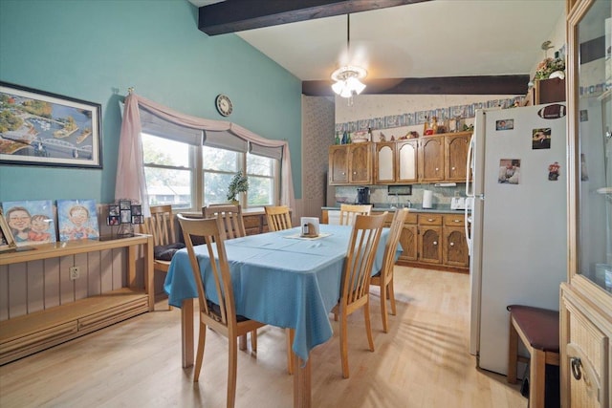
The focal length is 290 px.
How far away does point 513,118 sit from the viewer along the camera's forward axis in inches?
68.2

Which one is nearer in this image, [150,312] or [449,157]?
[150,312]

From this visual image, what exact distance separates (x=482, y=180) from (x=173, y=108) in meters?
3.09

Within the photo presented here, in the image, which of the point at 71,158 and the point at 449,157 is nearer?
the point at 71,158

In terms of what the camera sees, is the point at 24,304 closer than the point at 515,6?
Yes

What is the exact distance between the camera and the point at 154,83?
301 cm

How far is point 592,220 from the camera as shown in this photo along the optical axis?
3.79 ft

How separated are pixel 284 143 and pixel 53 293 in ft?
11.6

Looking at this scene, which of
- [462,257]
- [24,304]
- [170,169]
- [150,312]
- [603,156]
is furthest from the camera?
[462,257]

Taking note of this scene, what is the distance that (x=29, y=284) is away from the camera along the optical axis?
2.18 meters

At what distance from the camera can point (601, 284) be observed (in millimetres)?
1027

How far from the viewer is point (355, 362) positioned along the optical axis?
6.18 ft

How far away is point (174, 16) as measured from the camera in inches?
125

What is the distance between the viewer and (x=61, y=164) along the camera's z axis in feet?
7.72

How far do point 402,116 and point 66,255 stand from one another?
4.95 m

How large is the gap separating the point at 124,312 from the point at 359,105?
485 cm

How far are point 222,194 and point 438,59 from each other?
11.8 ft

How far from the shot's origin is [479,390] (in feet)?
5.32

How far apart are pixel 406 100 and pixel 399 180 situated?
56.5 inches

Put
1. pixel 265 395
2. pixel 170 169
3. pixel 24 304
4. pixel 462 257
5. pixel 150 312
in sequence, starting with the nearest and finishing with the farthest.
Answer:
pixel 265 395 → pixel 24 304 → pixel 150 312 → pixel 170 169 → pixel 462 257

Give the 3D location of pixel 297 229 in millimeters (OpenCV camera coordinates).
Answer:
(-77, 245, 2729)

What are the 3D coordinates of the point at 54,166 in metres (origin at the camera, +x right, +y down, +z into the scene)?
(-2.03, -0.30, 2.32)

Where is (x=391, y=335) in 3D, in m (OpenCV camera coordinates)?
(0.67, 1.04, 2.26)
